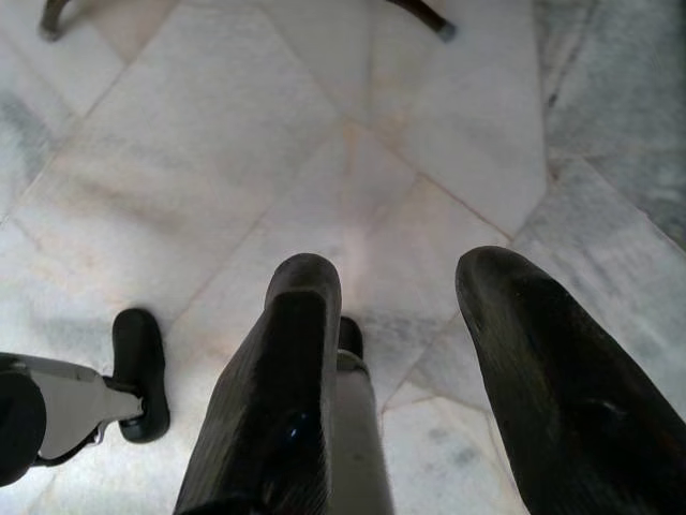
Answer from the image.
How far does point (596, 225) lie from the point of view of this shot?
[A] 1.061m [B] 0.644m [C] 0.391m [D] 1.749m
B
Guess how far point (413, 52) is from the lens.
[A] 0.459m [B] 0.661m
B
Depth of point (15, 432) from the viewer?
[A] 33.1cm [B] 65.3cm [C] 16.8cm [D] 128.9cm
A
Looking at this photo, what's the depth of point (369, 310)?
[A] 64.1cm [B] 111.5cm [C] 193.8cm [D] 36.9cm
A
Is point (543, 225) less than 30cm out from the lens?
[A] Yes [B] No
B
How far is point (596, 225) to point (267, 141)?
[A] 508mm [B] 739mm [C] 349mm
A
